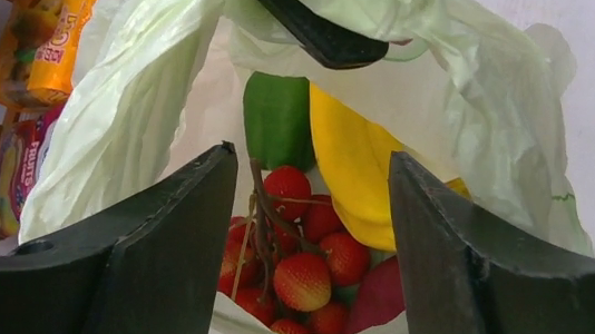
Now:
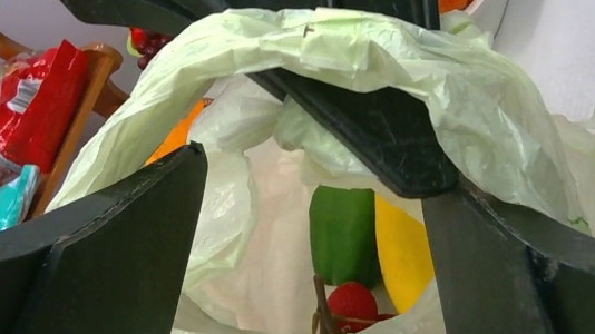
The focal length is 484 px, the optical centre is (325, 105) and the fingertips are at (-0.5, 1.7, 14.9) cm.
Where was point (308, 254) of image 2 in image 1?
[242, 139]
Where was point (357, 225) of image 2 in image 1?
[291, 111]
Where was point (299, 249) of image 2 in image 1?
[232, 135]
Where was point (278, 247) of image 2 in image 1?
[210, 133]
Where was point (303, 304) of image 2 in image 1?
[239, 187]
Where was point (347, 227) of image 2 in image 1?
[281, 114]
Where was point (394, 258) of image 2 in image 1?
[328, 144]
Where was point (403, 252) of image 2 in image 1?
[336, 139]
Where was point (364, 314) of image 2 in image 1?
[298, 194]
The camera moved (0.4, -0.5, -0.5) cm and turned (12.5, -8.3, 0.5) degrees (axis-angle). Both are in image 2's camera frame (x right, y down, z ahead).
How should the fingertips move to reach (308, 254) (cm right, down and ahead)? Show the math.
Same point in image 1: (242, 139)
Lens distortion: small
Corrected for the turn = (242, 139) rotated by (-12.5, 8.3, -0.5) degrees = (312, 248)
Shift in y = 248 − 254 = -6 px, too small to triangulate
Depth ≈ 37.9 cm
Right of the camera = (x − centre x) × depth / focal length = (308 − 325) × 37.9 / 484 = -1.3 cm
Down from the camera = (y − centre y) × depth / focal length = (254 − 105) × 37.9 / 484 = 11.7 cm
From the fingertips = (right, down, depth) − fingertips = (-1.3, 11.7, 37.9) − (-0.5, 1.7, 14.9) = (-0.8, 10.0, 23.0) cm
Between the fingers? no
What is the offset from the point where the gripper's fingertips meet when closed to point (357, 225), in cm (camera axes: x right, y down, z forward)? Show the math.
Same point in image 1: (291, 111)
Lens distortion: small
Corrected for the turn = (291, 111) rotated by (-12.5, 8.3, -0.5) degrees = (362, 219)
Shift in y = 219 − 225 = -6 px, too small to triangulate
Depth ≈ 36.1 cm
Right of the camera = (x − centre x) × depth / focal length = (357 − 325) × 36.1 / 484 = 2.4 cm
Down from the camera = (y − centre y) × depth / focal length = (225 − 105) × 36.1 / 484 = 9.0 cm
From the fingertips = (right, down, depth) − fingertips = (2.4, 9.0, 36.1) − (-0.5, 1.7, 14.9) = (2.9, 7.3, 21.2) cm
Between the fingers? no
